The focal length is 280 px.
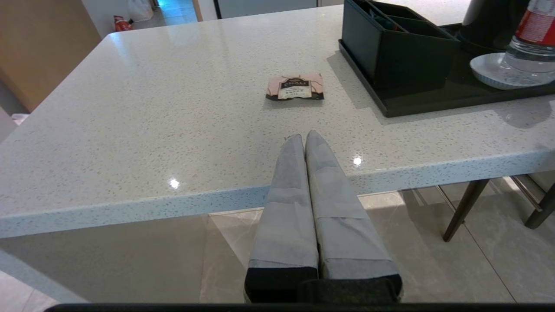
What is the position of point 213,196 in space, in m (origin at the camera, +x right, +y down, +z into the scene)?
(-0.073, 0.042, 0.316)

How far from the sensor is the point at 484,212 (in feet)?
4.008

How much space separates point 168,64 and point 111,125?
0.664ft

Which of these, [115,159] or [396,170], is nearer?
[396,170]

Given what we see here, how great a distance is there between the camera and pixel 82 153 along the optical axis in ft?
1.262

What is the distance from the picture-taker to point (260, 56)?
0.560 metres

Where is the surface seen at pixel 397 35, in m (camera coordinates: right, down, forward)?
(0.157, -0.163, 0.369)

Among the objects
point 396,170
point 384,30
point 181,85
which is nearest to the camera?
point 396,170

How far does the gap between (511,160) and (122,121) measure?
52.0 cm

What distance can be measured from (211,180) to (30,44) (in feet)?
7.497

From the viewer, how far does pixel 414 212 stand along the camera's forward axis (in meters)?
1.260

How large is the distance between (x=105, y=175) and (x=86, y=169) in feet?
0.111

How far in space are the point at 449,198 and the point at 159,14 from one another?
427.1cm

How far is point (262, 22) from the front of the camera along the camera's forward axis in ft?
2.318

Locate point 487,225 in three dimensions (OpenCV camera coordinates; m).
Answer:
(0.880, 0.279, 1.182)

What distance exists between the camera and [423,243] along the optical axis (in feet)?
3.806

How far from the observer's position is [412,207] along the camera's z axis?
1278 millimetres

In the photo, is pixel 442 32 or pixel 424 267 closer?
pixel 442 32

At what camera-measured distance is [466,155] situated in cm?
31.9

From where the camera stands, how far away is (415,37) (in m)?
0.373

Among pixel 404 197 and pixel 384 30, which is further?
pixel 404 197

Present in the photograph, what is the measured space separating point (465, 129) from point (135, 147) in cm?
43.1

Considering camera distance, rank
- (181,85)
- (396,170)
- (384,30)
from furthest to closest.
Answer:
(181,85)
(384,30)
(396,170)
